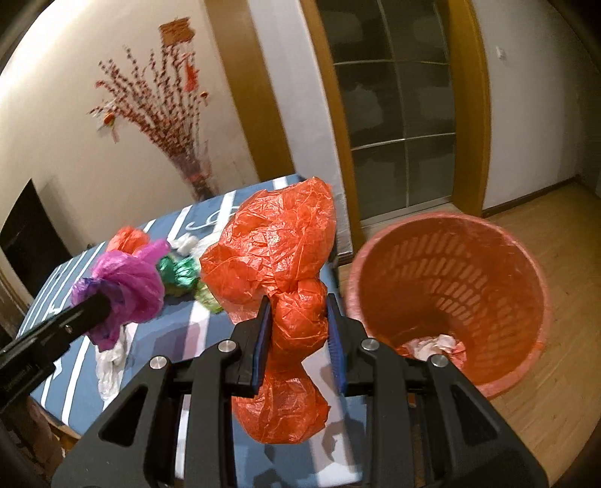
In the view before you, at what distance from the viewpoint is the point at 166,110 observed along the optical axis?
0.478 m

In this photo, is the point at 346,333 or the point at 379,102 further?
the point at 379,102

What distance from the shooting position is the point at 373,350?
7.2cm

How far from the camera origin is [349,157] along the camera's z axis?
962 mm

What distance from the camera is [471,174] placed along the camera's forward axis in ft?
3.913

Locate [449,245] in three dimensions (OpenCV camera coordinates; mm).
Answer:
(249, 2, 330)

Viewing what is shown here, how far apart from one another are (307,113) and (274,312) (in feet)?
3.030

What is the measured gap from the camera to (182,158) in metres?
0.574

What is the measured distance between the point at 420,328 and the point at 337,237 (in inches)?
32.15

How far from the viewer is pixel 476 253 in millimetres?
300

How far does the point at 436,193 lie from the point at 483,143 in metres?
0.568

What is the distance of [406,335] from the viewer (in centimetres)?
42.9

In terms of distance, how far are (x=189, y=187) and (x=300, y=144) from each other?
1.634ft

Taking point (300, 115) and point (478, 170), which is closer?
point (300, 115)

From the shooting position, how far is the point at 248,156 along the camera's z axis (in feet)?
2.998

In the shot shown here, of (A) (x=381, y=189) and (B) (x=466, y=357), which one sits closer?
(B) (x=466, y=357)

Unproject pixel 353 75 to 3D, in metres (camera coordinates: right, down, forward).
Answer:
(0.282, -0.904, 0.977)
